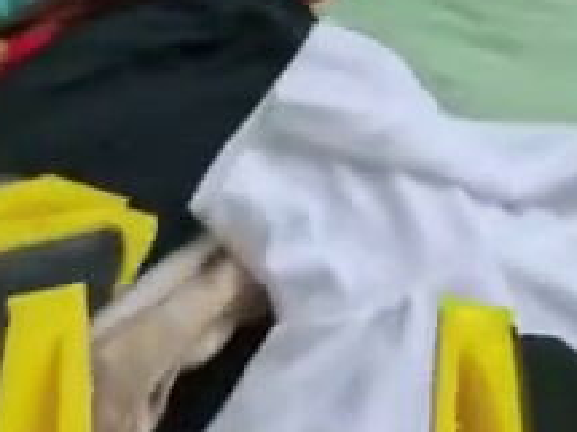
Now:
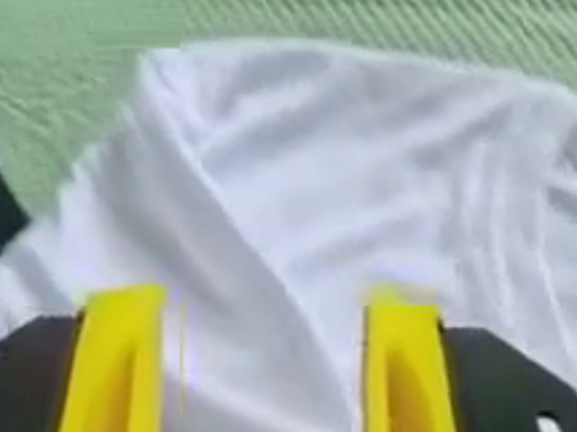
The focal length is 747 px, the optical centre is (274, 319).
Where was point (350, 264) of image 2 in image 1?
out of view
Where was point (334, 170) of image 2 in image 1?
out of view
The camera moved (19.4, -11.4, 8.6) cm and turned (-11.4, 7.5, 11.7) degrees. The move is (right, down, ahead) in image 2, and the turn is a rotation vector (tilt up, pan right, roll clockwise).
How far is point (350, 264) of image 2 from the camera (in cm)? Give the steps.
Same point in image 1: out of view, so can't triangulate
Depth: about 29.7 cm
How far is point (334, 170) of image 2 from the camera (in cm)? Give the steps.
Same point in image 1: out of view, so can't triangulate
Depth: about 31.5 cm
